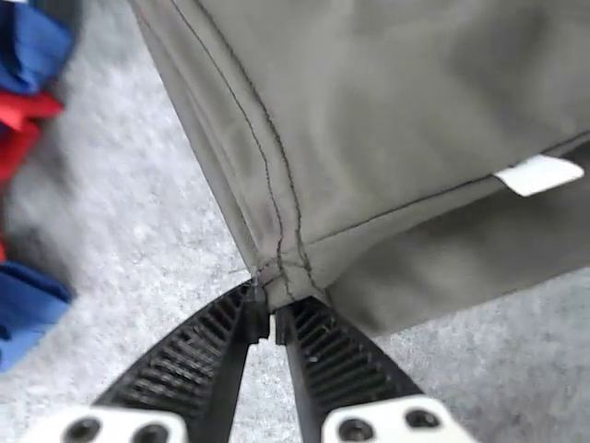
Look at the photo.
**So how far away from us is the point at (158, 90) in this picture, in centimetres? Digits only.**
15.0

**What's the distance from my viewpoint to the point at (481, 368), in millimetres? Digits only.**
160

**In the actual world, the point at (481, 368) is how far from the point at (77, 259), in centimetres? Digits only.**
16.1

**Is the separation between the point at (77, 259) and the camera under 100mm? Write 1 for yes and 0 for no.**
0

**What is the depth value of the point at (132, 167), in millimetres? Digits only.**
156

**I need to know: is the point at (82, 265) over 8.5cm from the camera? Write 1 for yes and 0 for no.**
1

